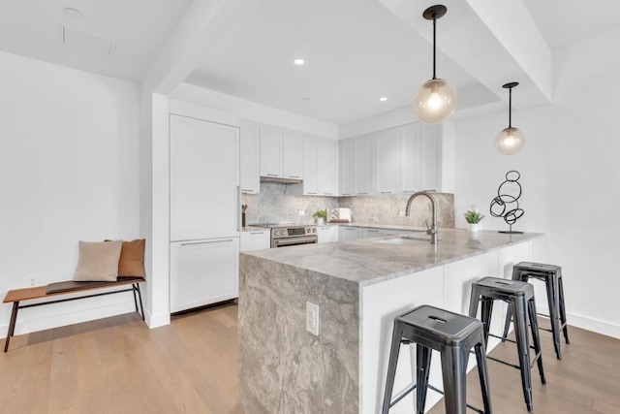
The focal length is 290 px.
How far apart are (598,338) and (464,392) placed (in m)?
2.66

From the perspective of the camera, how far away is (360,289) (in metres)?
1.17

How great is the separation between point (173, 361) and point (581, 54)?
15.6 ft

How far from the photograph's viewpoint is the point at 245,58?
2918 millimetres

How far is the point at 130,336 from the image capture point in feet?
9.20

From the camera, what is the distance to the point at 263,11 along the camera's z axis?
221cm

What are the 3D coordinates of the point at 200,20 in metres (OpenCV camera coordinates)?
(-0.76, -1.29, 2.03)

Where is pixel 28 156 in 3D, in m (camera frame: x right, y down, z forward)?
(-2.78, -0.50, 2.89)

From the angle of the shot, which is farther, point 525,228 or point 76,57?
point 525,228

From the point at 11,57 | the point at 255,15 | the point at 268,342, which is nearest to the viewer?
the point at 268,342

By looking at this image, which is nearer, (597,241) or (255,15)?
(255,15)

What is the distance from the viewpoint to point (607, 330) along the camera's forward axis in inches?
111

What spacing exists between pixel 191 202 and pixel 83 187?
44.8 inches

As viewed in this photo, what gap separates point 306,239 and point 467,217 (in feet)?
7.10

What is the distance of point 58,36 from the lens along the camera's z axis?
2492 millimetres

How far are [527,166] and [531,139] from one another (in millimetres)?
306

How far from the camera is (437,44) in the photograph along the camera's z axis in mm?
2066

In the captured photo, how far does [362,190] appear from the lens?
16.3 feet

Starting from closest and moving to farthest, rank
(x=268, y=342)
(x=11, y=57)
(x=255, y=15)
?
(x=268, y=342) < (x=255, y=15) < (x=11, y=57)

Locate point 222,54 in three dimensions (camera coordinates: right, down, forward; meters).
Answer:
(-0.85, -1.48, 2.84)

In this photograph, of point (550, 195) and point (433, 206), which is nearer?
point (433, 206)

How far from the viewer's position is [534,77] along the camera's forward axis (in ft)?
8.66

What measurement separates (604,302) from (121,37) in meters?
5.11
